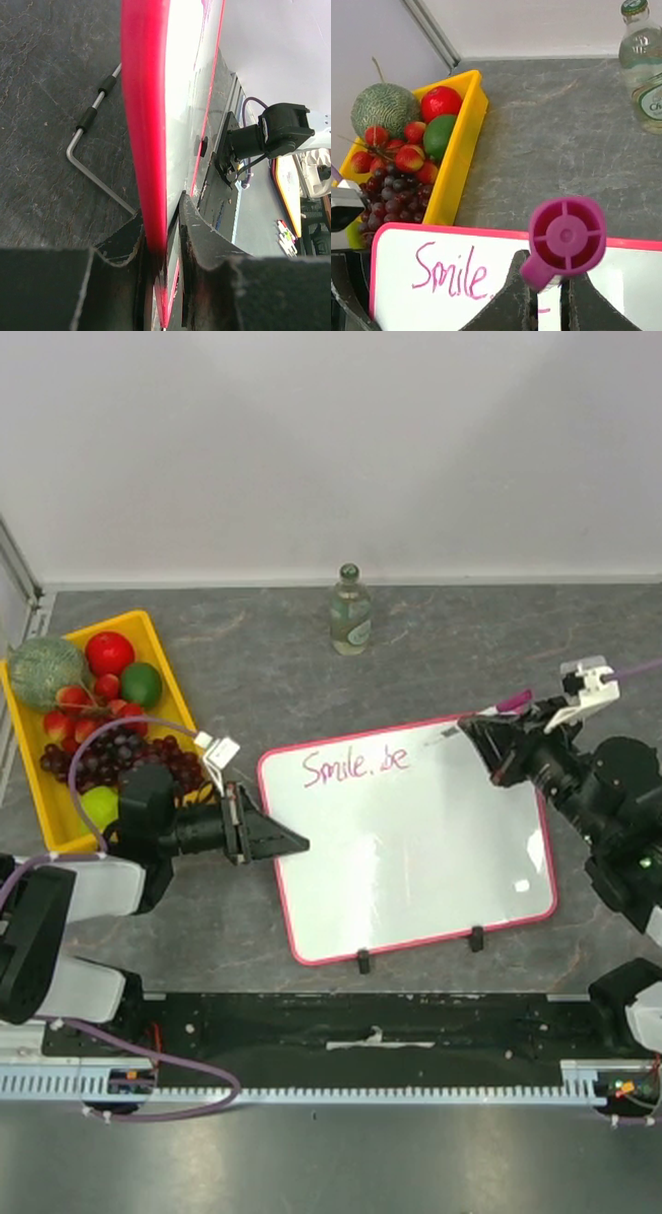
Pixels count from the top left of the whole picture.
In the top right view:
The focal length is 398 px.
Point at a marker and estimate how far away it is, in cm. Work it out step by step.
Position in the image: (564, 238)
Edge pixels: (530, 251), (605, 221)
Size in the image = sqrt((605 - 530)**2 + (251 - 221)**2) = 81 px
Actual size ~ 1.7 cm
Distance = focal length * actual size / size in the image = 398 * 1.7 / 81 = 8.4 cm
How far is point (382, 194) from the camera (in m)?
0.583
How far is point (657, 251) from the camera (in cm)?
23.1
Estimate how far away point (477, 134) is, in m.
0.674
